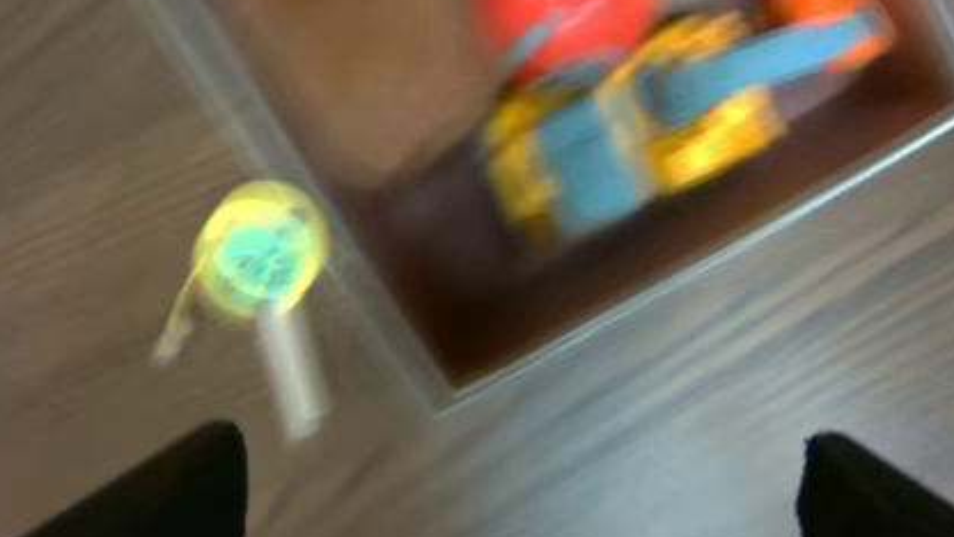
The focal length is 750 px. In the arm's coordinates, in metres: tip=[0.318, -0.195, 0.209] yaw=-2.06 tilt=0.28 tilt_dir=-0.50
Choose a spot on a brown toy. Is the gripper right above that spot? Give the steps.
Brown toy: pixel (342, 10)
Spot straight below the gripper: (525, 212)
Error right in the image ≈ -0.054 m
Error up in the image ≈ 0.064 m
Image right, in the arm's axes = (cos(yaw), sin(yaw)) = (cos(-2.06), sin(-2.06)) = (-0.470, -0.883)
Image up, in the arm's axes = (-sin(yaw), cos(yaw)) = (0.883, -0.470)
Move = error right × image right + error up × image up = -0.054 × (-0.470, -0.883) + 0.064 × (0.883, -0.470) = (0.082, 0.018) m
Target = tip + move = (0.318, -0.195) + (0.082, 0.018) = (0.400, -0.177) m
Distance to move = √(0.082² + 0.018²) = 0.084 m
Lined up (within 0.02 m)? 0.084 ≥ 0.02, so no
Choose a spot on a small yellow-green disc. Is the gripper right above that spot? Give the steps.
Small yellow-green disc: pixel (257, 248)
Spot straight below the gripper: (525, 212)
Error right in the image ≈ -0.110 m
Error up in the image ≈ -0.027 m
Image right, in the arm's axes = (cos(yaw), sin(yaw)) = (cos(-2.06), sin(-2.06)) = (-0.470, -0.883)
Image up, in the arm's axes = (-sin(yaw), cos(yaw)) = (0.883, -0.470)
Move = error right × image right + error up × image up = -0.110 × (-0.470, -0.883) + (-0.027) × (0.883, -0.470) = (0.028, 0.110) m
Target = tip + move = (0.318, -0.195) + (0.028, 0.110) = (0.346, -0.085) m
Distance to move = √(0.028² + 0.110²) = 0.114 m
Lined up (within 0.02 m)? 0.114 ≥ 0.02, so no
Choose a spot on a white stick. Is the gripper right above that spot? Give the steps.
White stick: pixel (299, 382)
Spot straight below the gripper: (525, 212)
Error right in the image ≈ -0.100 m
Error up in the image ≈ -0.089 m
Image right, in the arm's axes = (cos(yaw), sin(yaw)) = (cos(-2.06), sin(-2.06)) = (-0.470, -0.883)
Image up, in the arm's axes = (-sin(yaw), cos(yaw)) = (0.883, -0.470)
Move = error right × image right + error up × image up = -0.100 × (-0.470, -0.883) + (-0.089) × (0.883, -0.470) = (-0.032, 0.130) m
Target = tip + move = (0.318, -0.195) + (-0.032, 0.130) = (0.286, -0.065) m
Distance to move = √((-0.032)² + 0.130²) = 0.134 m
Lined up (within 0.02 m)? 0.134 ≥ 0.02, so no
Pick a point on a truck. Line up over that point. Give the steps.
Truck: pixel (652, 125)
Spot straight below the gripper: (525, 212)
Error right in the image ≈ 0.040 m
Error up in the image ≈ 0.031 m
Image right, in the arm's axes = (cos(yaw), sin(yaw)) = (cos(-2.06), sin(-2.06)) = (-0.470, -0.883)
Image up, in the arm's axes = (-sin(yaw), cos(yaw)) = (0.883, -0.470)
Move = error right × image right + error up × image up = 0.040 × (-0.470, -0.883) + 0.031 × (0.883, -0.470) = (0.009, -0.050) m
Target = tip + move = (0.318, -0.195) + (0.009, -0.050) = (0.327, -0.245) m
Distance to move = √(0.009² + (-0.050)²) = 0.051 m
Lined up before moving (within 0.02 m)? 0.051 ≥ 0.02, so no
